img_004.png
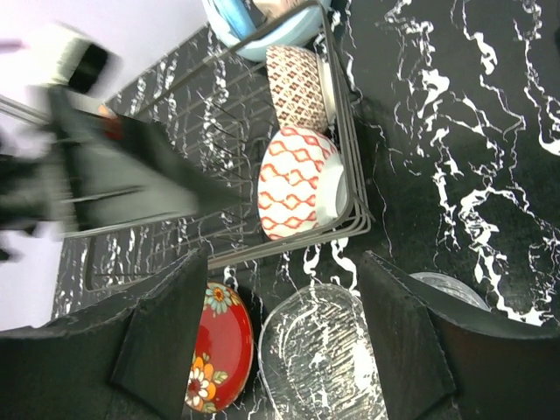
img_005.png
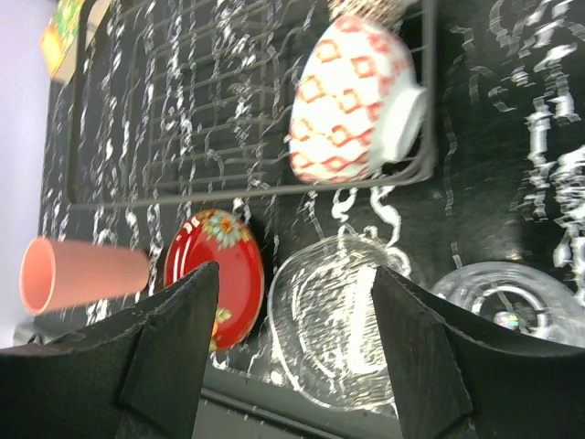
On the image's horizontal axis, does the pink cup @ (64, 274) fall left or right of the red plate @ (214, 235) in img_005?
left
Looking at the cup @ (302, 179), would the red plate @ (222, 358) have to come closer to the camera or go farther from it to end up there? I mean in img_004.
closer
